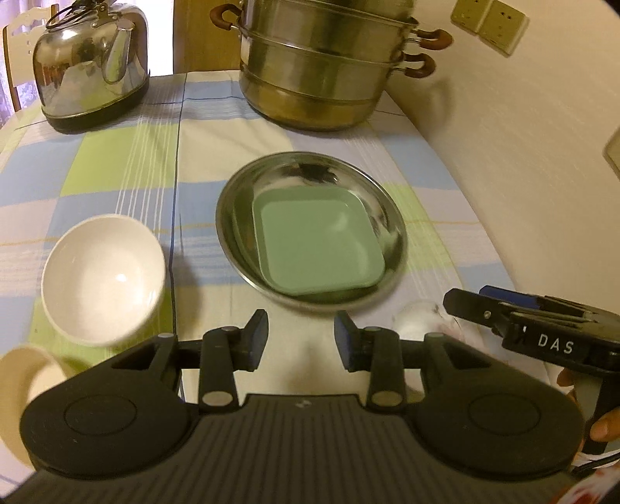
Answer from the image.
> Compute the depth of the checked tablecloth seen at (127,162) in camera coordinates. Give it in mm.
343 mm
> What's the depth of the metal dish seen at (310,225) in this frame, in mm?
347 mm
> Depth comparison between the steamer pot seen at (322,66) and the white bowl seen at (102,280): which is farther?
The steamer pot
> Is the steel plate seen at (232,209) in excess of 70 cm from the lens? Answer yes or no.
No
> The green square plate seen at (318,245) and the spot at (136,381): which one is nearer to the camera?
The spot at (136,381)
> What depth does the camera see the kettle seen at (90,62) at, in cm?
26.9 cm
